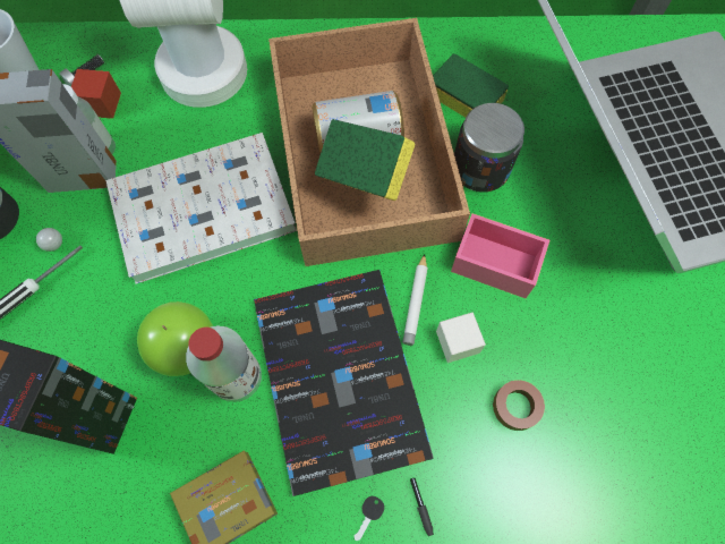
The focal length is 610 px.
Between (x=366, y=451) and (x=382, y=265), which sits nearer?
(x=366, y=451)

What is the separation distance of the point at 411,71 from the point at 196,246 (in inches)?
15.56

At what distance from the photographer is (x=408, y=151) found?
2.250ft

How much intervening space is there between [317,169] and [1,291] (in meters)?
0.420

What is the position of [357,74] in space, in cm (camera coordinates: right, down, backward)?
(-0.7, -28.3, -86.8)

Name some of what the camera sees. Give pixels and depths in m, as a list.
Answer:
- sponge (467,85): 0.824 m
- bolt (85,66): 0.855 m
- bottle (223,363): 0.589 m
- plug (421,509): 0.644 m

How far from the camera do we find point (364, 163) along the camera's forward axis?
0.696 meters

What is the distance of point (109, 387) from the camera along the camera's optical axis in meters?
0.625

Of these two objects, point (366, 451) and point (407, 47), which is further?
point (407, 47)

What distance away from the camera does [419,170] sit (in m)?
0.807

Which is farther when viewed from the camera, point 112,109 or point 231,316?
point 112,109

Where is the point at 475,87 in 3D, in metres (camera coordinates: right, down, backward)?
(0.153, -0.250, -0.822)

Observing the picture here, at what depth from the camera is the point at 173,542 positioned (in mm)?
642

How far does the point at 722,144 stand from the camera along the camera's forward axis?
0.809 metres

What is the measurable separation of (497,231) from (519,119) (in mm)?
136

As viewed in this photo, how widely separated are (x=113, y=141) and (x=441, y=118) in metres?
0.443

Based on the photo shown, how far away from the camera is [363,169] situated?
2.284 feet

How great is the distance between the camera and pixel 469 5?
2.021 m
